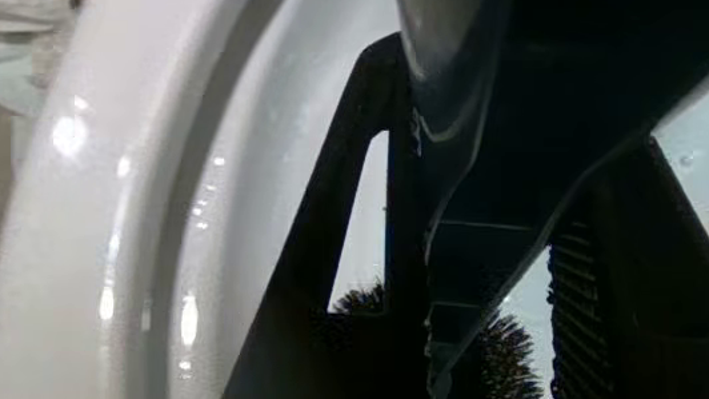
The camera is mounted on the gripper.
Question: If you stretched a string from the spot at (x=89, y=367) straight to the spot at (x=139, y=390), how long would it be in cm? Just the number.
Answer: 2.0

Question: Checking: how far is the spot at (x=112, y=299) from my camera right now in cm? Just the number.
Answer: 27.2

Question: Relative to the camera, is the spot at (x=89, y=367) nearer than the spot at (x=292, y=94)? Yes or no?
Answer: Yes

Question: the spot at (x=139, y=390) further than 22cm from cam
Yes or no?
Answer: Yes

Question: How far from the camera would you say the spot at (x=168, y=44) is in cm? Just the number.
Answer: 28.3

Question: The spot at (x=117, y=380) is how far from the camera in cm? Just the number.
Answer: 27.2

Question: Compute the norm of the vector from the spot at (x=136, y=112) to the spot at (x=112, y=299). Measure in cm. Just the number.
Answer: 5.9

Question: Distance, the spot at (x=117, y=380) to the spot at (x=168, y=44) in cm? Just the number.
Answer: 10.7

